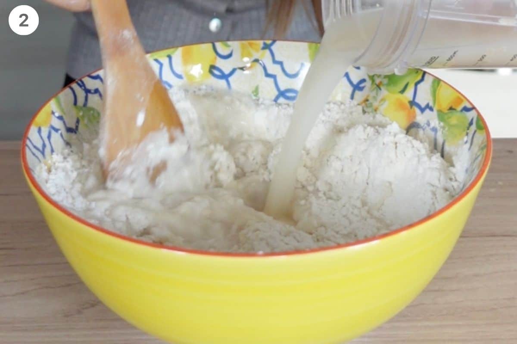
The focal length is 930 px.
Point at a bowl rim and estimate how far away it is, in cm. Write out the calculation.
Pixel: (284, 253)
Edges: (31, 184), (469, 191)
Size in the image = √((469 - 31)² + (191 - 184)²) = 438 px
True size ≈ 25.0 cm
Depth = focal length · true size / size in the image = 930 · 25.0 / 438 = 53.1 cm
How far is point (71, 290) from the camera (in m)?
0.646
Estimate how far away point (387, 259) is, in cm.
52.4
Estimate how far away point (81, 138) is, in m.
0.708
